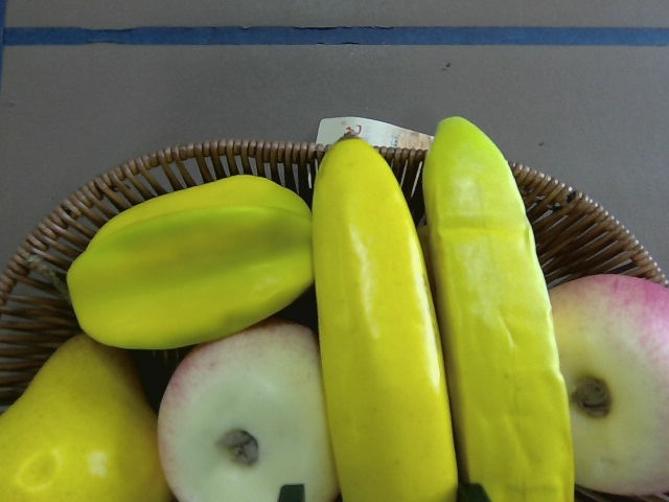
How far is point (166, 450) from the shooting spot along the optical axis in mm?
162

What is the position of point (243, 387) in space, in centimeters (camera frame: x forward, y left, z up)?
(16.3, 3.1, -4.7)

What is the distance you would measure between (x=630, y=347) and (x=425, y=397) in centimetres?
7.4

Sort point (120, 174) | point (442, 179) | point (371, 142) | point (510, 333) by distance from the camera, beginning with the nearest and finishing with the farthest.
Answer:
point (510, 333) < point (442, 179) < point (120, 174) < point (371, 142)

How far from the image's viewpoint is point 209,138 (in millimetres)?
254

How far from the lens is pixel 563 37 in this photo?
26.1 cm

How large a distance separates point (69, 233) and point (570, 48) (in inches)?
10.52

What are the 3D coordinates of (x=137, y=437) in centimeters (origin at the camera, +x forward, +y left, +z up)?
(17.7, 7.3, -6.9)

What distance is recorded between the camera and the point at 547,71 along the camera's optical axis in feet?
0.852

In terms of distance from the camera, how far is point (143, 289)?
0.577 ft

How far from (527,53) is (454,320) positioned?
181 millimetres

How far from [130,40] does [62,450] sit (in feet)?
0.668

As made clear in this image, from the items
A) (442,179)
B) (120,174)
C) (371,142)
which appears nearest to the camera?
(442,179)

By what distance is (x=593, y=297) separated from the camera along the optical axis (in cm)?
17.2

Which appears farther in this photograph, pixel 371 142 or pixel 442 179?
pixel 371 142

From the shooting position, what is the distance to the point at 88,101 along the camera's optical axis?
25.5 cm

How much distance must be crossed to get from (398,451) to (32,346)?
16.8cm

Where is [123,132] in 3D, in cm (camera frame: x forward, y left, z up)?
(25.4, 11.1, 6.1)

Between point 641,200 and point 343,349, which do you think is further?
point 641,200

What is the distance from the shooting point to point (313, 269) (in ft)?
0.583

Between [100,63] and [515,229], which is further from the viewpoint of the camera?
[100,63]

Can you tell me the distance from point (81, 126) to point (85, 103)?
13 mm

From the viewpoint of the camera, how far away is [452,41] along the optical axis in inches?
10.25
